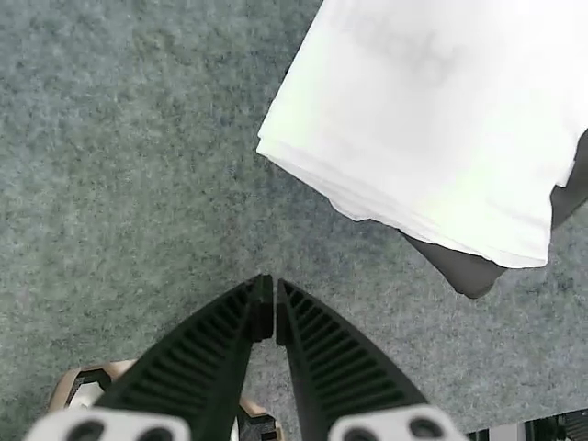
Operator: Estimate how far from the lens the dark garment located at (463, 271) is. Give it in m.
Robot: 0.214 metres
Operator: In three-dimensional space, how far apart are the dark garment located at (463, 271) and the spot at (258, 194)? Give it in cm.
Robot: 12.2 centimetres
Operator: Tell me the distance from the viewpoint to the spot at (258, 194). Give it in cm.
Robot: 24.8 centimetres
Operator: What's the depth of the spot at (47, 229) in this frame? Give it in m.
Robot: 0.233 metres
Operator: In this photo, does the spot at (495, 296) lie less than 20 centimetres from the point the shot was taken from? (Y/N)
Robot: N
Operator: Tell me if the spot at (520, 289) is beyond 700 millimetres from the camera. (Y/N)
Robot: N
